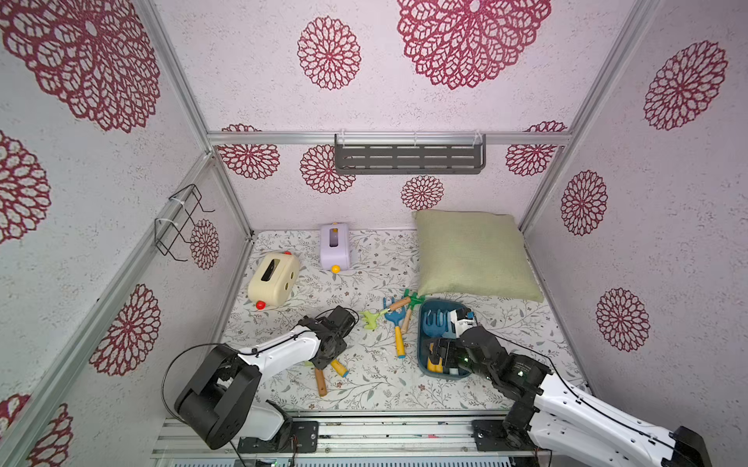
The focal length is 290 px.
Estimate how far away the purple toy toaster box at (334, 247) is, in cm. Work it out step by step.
Physical size ~ 11.0 cm
Edge pixels: (319, 247), (349, 247)
Size in the image = 349 - 319 = 30 px
Distance = focal length * physical size / size in the image = 290 * 11.0 / 30 = 106.3 cm
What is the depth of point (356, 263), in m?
1.133
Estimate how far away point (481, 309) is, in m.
1.005
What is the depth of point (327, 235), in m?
1.092
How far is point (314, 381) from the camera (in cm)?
84.1
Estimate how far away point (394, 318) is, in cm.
97.1
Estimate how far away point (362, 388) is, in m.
0.842
